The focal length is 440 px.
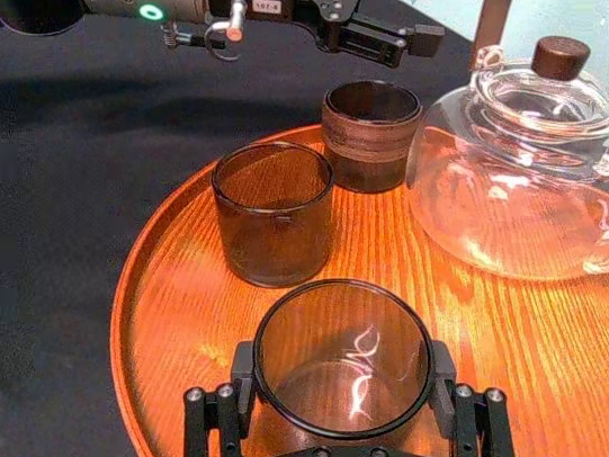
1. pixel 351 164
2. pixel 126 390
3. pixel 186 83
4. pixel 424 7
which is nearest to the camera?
pixel 126 390

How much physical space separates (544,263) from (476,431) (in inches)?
5.09

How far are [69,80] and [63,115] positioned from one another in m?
0.084

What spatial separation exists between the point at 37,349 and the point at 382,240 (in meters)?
0.203

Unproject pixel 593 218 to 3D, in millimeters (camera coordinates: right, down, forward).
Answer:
(148, -5, 218)

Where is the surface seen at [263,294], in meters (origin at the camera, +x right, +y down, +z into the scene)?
(-0.023, 0.037, 0.254)

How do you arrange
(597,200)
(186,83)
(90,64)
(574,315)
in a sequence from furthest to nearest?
(90,64), (186,83), (574,315), (597,200)

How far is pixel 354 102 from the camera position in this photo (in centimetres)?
34.0

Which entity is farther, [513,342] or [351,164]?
[351,164]

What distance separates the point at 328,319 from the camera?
0.195 meters

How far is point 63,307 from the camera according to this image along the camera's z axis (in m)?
0.253

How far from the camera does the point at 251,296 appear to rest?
252 mm

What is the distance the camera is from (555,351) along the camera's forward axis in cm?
22.4

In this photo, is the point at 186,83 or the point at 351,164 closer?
the point at 351,164

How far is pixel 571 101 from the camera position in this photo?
22.7 cm

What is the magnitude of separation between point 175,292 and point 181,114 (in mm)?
230

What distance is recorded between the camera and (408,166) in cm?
28.8

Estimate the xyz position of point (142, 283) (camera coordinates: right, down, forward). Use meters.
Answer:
(-0.093, 0.031, 0.259)

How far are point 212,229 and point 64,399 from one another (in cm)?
12.6

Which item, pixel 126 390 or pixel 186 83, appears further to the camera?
pixel 186 83

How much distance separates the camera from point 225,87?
1.547 feet

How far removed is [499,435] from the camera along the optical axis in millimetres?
140

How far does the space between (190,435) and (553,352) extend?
0.603 ft
